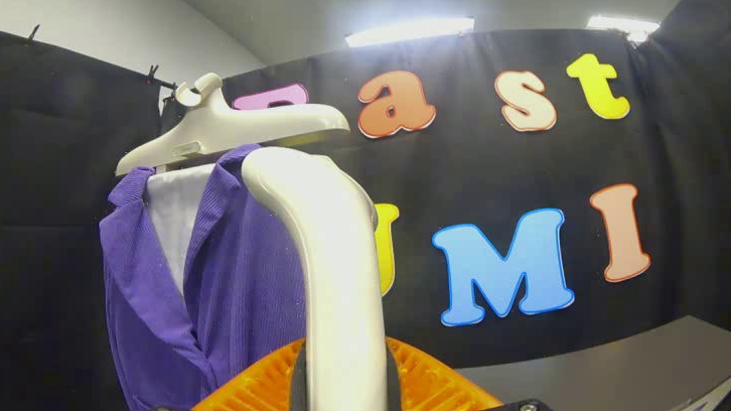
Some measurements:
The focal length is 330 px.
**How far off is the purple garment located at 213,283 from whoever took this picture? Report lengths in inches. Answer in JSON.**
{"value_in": 12.1}

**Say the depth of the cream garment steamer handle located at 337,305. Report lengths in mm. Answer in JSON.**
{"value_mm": 113}

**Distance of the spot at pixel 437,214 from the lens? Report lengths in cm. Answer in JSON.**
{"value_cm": 85.9}

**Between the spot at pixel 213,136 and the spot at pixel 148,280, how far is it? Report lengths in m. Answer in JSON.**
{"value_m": 0.216}

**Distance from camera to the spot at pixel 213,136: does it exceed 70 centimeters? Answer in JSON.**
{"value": false}

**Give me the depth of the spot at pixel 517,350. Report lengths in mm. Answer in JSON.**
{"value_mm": 719}

